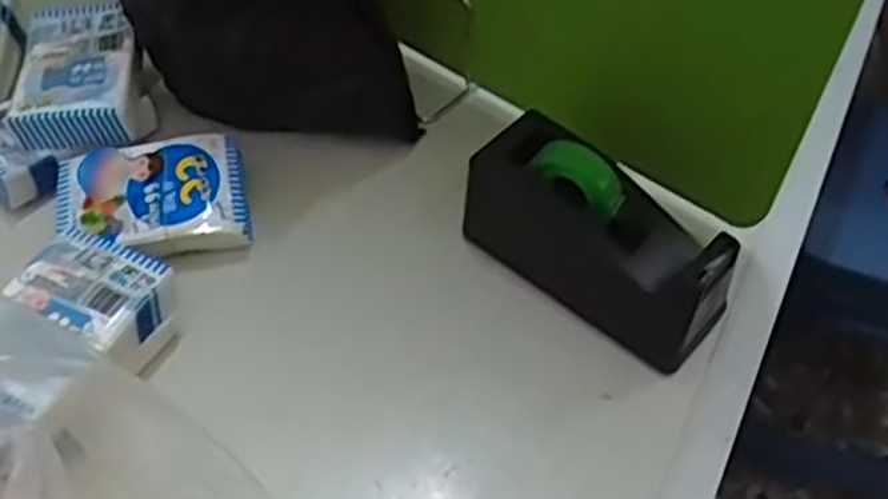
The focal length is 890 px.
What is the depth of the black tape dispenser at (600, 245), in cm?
50.2
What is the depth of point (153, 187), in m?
0.512
